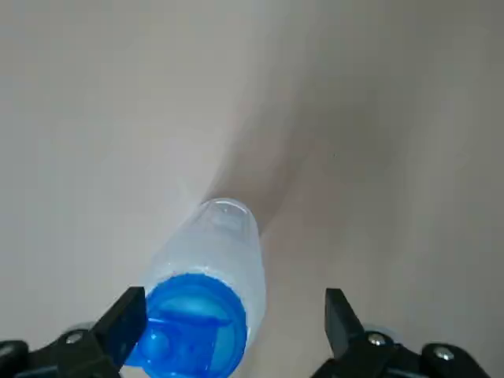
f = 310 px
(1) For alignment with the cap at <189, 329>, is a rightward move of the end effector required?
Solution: Nope
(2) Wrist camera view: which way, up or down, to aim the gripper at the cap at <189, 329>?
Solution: Down
